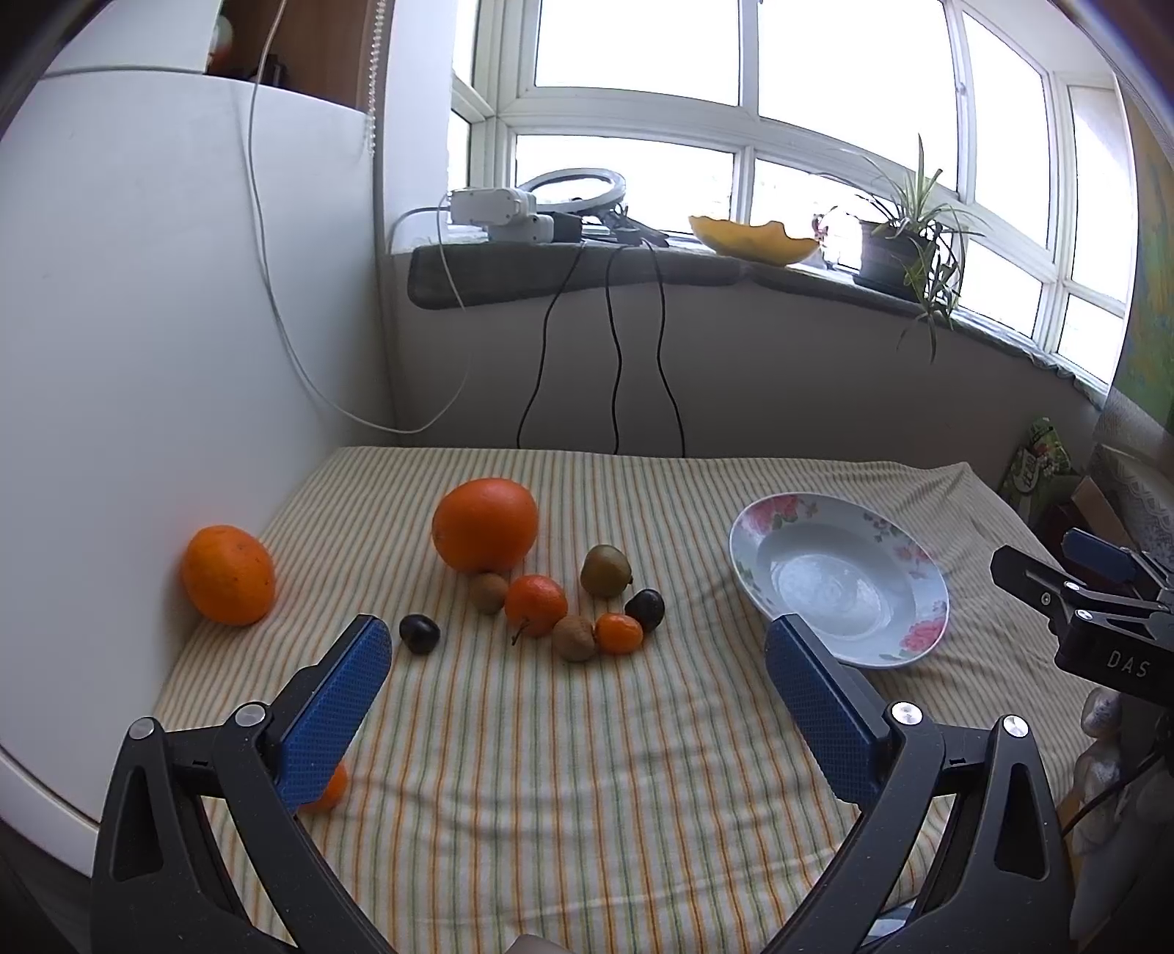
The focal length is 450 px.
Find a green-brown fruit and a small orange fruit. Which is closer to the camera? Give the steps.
Green-brown fruit: pixel (605, 577), depth ≈ 28.2 cm
Small orange fruit: pixel (617, 634), depth ≈ 24.7 cm
Comparison: 24.7 < 28.2
Answer: small orange fruit
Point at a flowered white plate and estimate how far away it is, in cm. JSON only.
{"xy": [821, 558], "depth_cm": 31.5}
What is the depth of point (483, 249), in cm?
49.5
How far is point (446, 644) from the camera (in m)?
0.253
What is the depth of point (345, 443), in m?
0.475
